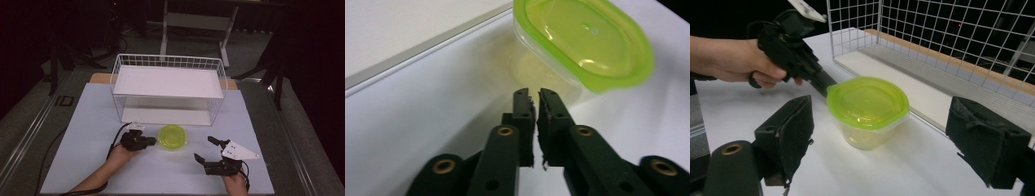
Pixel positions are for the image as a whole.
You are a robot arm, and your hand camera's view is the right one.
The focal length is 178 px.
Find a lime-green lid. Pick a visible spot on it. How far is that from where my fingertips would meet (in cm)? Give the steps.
Where the fingertips would meet: pixel (875, 107), depth ≈ 11.2 cm
Lime-green lid: pixel (866, 110), depth ≈ 22.2 cm
Forward = object depth - fingertip depth = 22.2 - 11.2 = 11.0 cm
Right of the fingertips ≈ -0.3 cm
Down from the fingertips ≈ 0.9 cm
Distance = √(forward² + right² + down²) = √(11.0² + (-0.3)² + 0.9²) = 11.0 cm
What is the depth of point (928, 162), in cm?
22.8
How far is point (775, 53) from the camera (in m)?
0.247
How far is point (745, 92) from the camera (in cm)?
34.1
